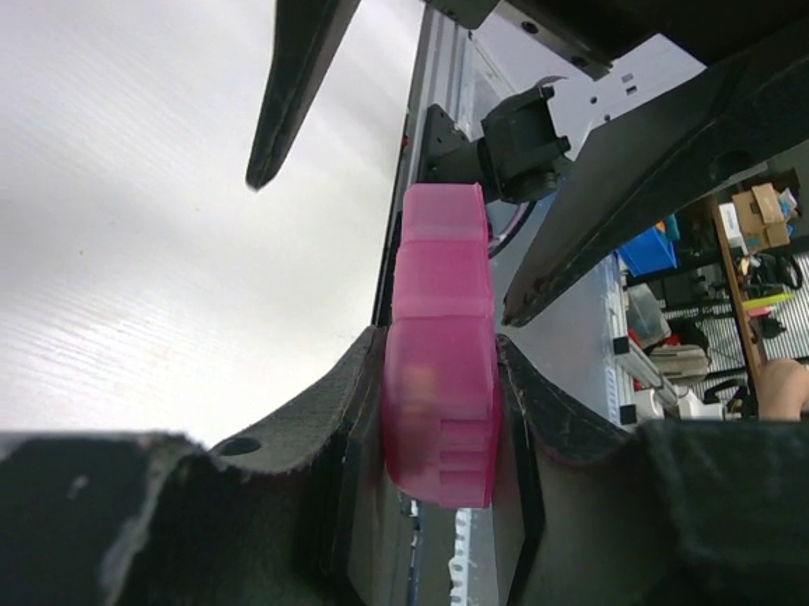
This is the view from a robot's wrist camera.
will need to grip the pink pill box at column 440, row 375, how wide is it
Tell me briefly.
The pink pill box at column 440, row 375 measures 2.3 centimeters across.

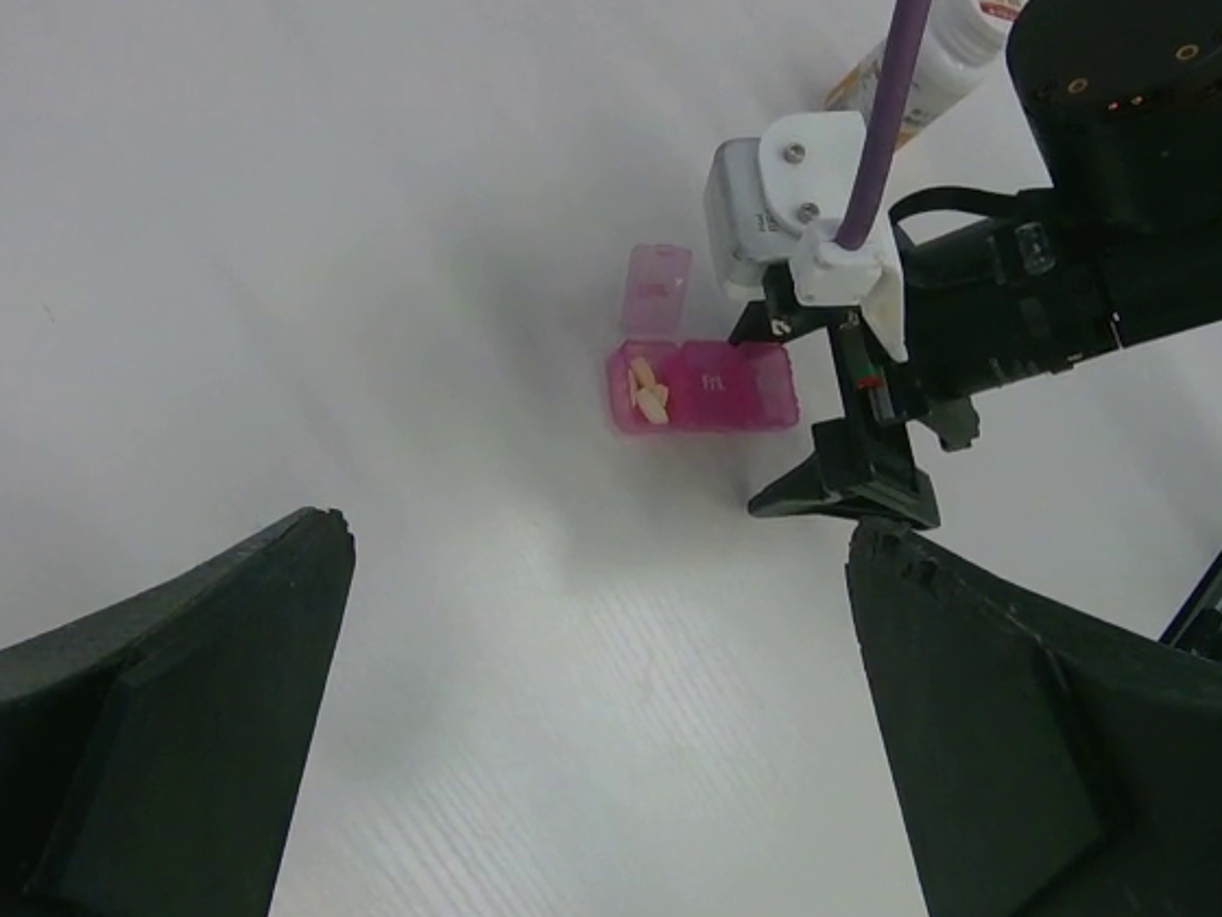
will need to grip the lid at column 660, row 267, how wide is it
Tell me briefly.
The lid at column 660, row 267 measures 2.6 centimeters across.

